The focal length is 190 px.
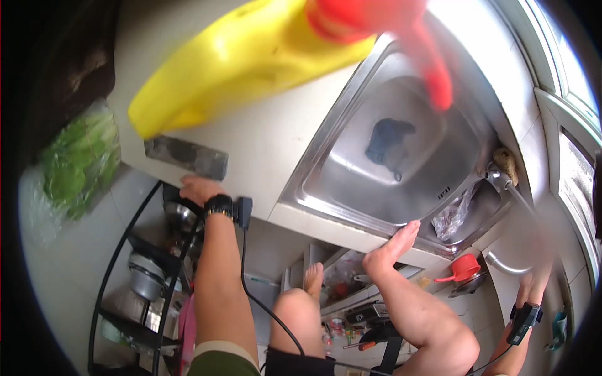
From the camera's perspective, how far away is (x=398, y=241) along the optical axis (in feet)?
1.63

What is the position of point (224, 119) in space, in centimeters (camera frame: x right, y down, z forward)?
(-14.8, -12.7, 27.9)

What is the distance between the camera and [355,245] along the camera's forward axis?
52.6 centimetres

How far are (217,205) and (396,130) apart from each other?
503 mm

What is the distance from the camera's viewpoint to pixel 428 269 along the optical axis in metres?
0.68

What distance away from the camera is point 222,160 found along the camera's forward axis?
320 millimetres

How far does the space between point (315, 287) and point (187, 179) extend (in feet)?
1.98

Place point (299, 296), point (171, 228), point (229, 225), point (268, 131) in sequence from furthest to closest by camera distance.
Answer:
point (171, 228) > point (299, 296) > point (229, 225) > point (268, 131)

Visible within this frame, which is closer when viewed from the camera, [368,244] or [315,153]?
[315,153]

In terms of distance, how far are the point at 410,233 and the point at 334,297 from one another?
1301 mm

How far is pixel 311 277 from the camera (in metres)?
0.74

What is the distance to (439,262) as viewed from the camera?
63.4cm

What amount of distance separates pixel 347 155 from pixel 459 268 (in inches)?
26.33

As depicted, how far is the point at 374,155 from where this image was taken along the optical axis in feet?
1.82

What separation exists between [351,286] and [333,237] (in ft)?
3.74

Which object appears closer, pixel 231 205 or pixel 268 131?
pixel 268 131

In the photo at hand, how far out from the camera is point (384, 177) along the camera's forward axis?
2.030 ft

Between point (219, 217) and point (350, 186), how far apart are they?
35.3cm

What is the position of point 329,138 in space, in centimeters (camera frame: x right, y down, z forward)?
(2.8, -10.2, 33.1)

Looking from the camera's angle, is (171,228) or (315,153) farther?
(171,228)

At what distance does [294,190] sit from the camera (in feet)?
1.33

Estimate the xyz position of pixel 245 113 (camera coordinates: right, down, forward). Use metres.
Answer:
(-0.109, -0.132, 0.275)

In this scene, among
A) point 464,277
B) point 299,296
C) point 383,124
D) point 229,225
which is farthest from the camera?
point 464,277
